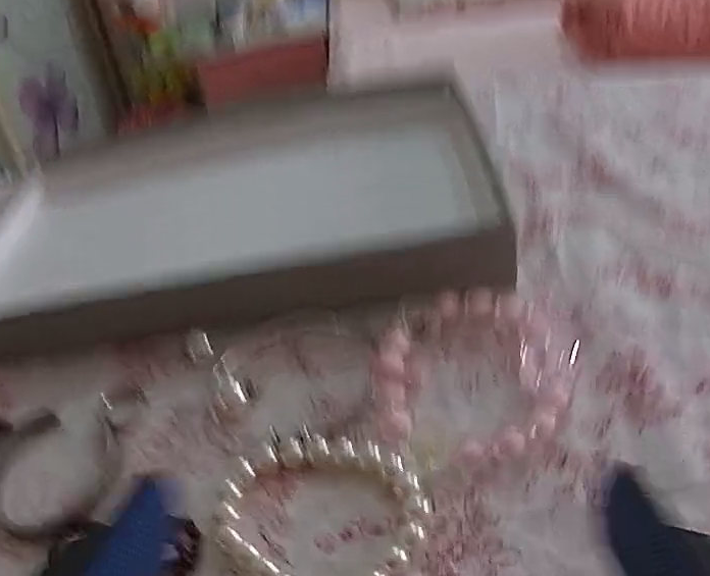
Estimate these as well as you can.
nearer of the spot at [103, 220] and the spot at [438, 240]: spot at [438, 240]
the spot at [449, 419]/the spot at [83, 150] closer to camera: spot at [449, 419]
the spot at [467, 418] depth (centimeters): 21.7
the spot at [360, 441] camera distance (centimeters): 21.8
